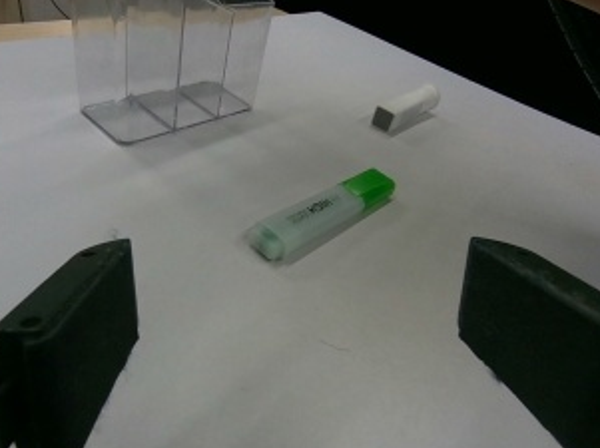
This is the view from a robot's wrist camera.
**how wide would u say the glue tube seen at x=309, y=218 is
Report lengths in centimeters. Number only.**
2.3

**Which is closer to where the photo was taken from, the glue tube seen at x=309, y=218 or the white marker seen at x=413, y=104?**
glue tube

